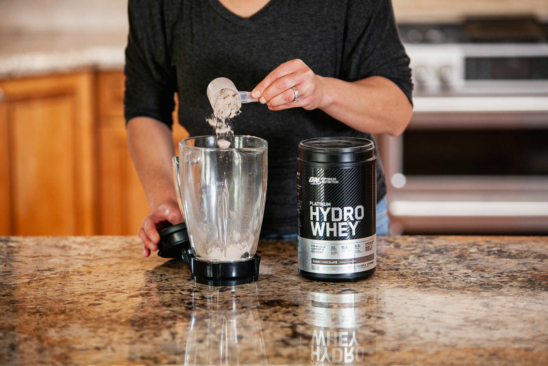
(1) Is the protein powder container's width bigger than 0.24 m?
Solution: No.
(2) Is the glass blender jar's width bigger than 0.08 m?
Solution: Yes.
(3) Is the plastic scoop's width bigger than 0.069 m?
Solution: No.
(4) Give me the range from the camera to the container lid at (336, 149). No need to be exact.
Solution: Roughly 1.4 m.
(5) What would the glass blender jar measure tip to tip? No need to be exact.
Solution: Roughly 0.2 m.
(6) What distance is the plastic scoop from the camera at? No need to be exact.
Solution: Roughly 1.5 m.
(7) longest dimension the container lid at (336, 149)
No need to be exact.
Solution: Roughly 0.1 m.
